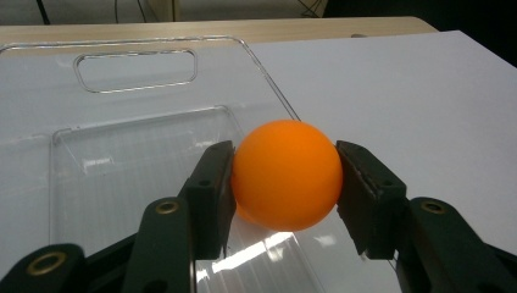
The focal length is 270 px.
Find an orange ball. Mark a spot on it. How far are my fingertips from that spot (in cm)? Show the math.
Where the fingertips would meet: at (281, 164), depth ≈ 11.4 cm
Orange ball: at (285, 171), depth ≈ 7.3 cm
Forward = object depth − fingertip depth = 7.3 − 11.4 = -4.1 cm
Right of the fingertips ≈ -0.2 cm
Down from the fingertips ≈ -0.1 cm
Total distance = √(forward² + right² + down²) = √((-4.1)² + (-0.2)² + (-0.1)²) = 4.1 cm
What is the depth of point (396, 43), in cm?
45.6
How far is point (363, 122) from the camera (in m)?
0.304
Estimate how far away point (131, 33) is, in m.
0.353
